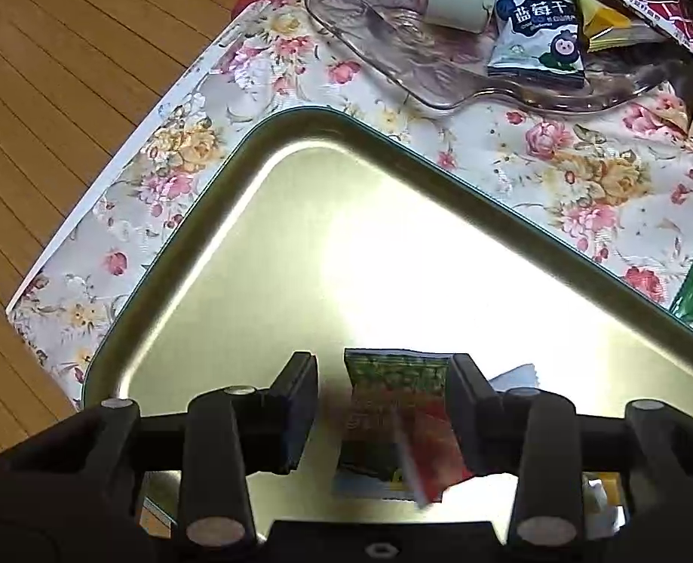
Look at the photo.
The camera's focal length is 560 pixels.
farther object (point x=14, y=103 | point x=617, y=370): point x=14, y=103
point x=102, y=456 distance from lens: 0.078 metres
gold metal tray position in the image: x=341, y=234
